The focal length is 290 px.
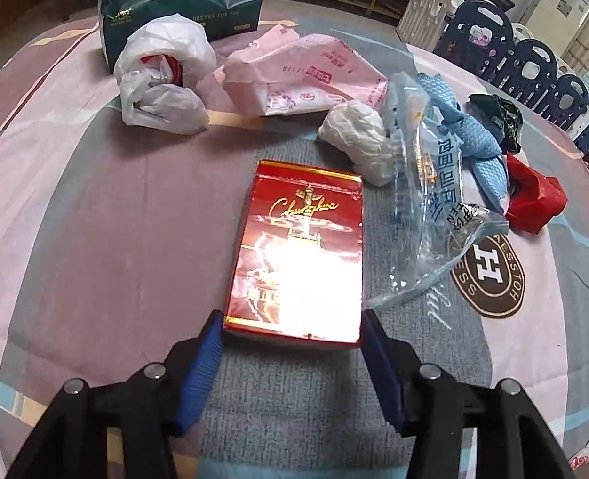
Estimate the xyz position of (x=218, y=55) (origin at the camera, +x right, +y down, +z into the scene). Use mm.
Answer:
(-68, -168, 219)

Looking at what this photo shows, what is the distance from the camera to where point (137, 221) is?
14.0 centimetres

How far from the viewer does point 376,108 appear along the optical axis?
18.7 cm

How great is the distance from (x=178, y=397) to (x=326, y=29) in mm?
381

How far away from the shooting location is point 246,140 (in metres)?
0.179

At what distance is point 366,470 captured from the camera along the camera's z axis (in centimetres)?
10.1

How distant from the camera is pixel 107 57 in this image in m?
0.179

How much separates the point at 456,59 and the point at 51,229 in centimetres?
162.9

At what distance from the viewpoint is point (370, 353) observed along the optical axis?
0.332ft

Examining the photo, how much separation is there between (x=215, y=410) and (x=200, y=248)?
0.078m

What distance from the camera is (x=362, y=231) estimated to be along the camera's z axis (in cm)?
13.3

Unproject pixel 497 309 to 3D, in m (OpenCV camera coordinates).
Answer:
(0.136, 0.046, 0.155)

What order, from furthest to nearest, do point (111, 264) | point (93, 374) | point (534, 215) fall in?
point (534, 215) > point (111, 264) > point (93, 374)

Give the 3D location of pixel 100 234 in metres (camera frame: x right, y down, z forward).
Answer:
(-0.105, -0.003, 0.132)

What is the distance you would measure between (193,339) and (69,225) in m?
0.109

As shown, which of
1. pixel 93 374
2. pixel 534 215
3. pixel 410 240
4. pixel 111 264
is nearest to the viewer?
pixel 93 374

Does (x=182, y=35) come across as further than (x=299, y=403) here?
Yes

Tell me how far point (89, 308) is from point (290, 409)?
10.8 centimetres

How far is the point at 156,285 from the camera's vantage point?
0.127 m

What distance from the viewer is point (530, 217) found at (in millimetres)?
184

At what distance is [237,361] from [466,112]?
10.77 inches

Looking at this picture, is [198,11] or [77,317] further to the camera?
[198,11]

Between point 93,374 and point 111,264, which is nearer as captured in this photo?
point 93,374
